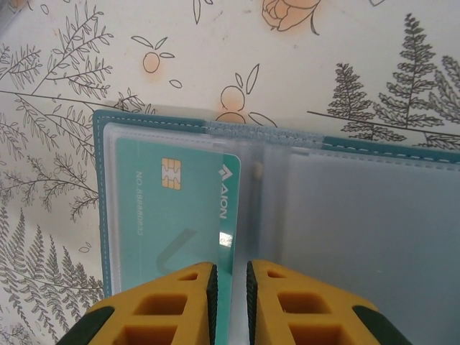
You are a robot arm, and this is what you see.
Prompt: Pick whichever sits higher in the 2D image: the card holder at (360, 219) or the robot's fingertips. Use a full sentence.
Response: The card holder at (360, 219) is higher in the 2D image.

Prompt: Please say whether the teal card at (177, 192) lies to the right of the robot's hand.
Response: nope

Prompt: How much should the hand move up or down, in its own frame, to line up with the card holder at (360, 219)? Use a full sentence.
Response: For the arm to point straight at the card holder at (360, 219), its up/down shift in the gripper's own frame is 0.019m up.

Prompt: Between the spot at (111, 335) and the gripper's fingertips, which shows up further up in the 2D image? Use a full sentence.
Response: The gripper's fingertips are further up in the 2D image.

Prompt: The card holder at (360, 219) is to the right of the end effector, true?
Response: yep

